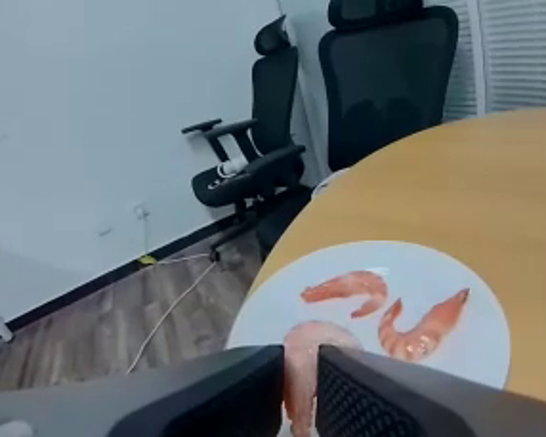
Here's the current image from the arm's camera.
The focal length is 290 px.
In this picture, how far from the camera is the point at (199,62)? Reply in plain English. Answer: The distance between the camera and the point at (199,62) comes out to 1.47 m.
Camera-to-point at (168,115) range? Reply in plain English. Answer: The distance between the lens and the point at (168,115) is 1.52 m.
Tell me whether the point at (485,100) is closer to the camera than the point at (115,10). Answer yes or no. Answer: yes
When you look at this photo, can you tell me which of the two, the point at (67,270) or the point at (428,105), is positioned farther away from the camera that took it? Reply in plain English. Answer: Of the point at (67,270) and the point at (428,105), the one with the larger depth is the point at (67,270).
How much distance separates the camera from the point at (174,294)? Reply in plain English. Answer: Seen from the camera, the point at (174,294) lies at a depth of 1.44 m.
